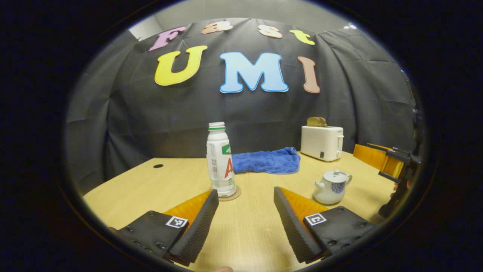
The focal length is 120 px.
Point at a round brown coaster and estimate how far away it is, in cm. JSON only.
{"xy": [237, 193], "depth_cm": 28.8}
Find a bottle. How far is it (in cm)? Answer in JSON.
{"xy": [219, 150], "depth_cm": 25.4}
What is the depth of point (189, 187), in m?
0.328
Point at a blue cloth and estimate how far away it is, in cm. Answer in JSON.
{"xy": [279, 161], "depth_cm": 46.1}
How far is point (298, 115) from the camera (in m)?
0.638
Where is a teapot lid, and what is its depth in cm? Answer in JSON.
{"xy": [336, 176], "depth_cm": 18.0}
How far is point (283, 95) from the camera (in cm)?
61.2
